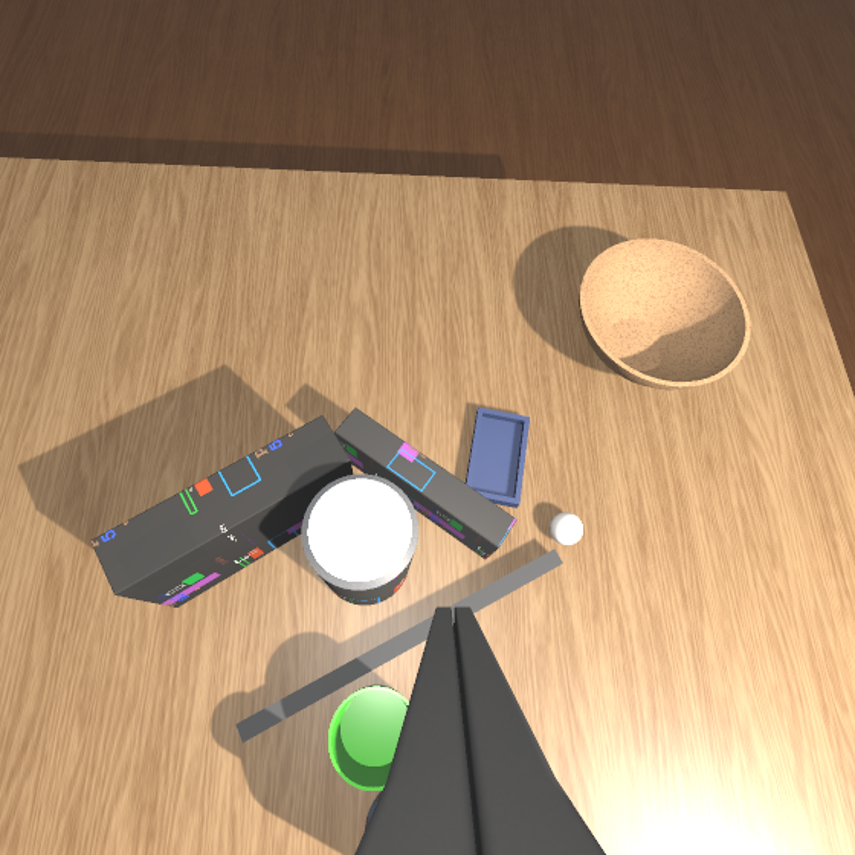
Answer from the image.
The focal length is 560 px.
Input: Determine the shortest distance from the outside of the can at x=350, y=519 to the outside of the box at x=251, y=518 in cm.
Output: 1.1
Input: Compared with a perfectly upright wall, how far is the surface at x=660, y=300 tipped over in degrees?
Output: 42
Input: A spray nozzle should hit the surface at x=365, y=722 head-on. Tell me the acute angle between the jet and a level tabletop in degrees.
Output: 90
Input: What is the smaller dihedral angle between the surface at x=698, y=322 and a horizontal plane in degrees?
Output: 52
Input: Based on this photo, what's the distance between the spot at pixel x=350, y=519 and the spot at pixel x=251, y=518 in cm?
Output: 6.4
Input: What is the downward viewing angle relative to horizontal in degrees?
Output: 68
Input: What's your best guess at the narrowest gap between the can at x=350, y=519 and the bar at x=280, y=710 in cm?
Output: 2.6
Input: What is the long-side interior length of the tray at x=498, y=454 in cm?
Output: 6.7
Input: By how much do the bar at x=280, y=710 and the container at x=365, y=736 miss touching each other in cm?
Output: 0.7
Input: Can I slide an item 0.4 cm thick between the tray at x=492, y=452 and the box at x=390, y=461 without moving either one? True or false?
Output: true
